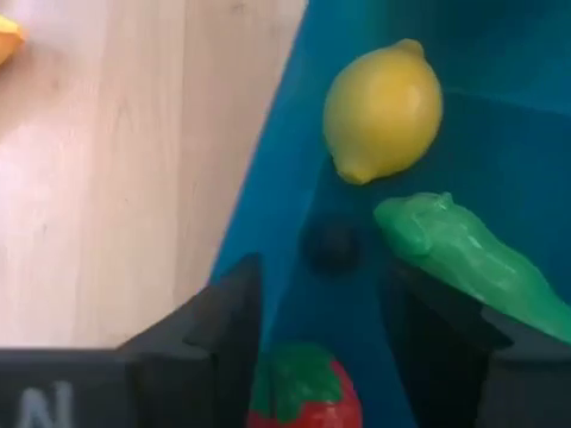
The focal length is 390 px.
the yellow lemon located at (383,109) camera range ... 0.134 meters
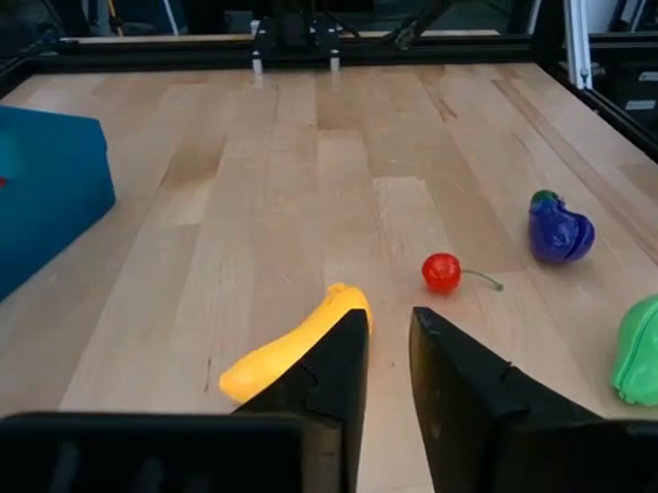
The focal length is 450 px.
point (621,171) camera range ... 0.404 meters
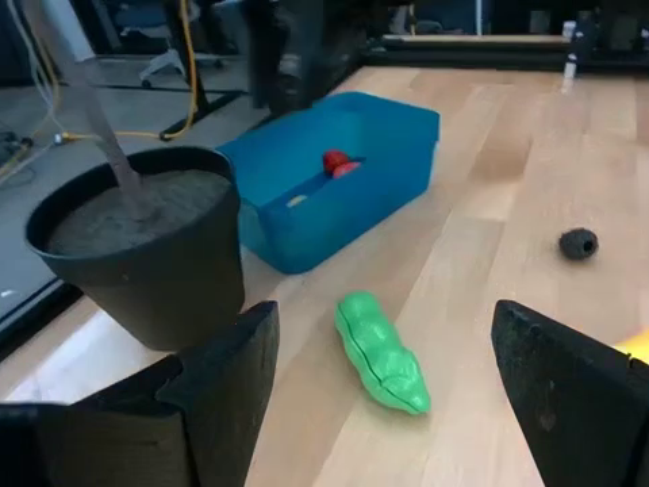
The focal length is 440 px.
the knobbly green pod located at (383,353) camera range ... 0.231 meters
